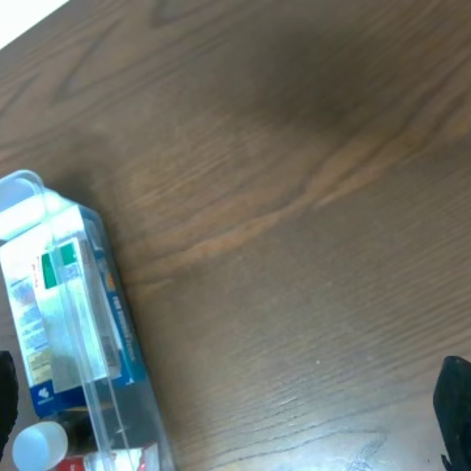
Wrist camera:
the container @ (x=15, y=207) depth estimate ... 15 in
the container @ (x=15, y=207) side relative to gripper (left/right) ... Left
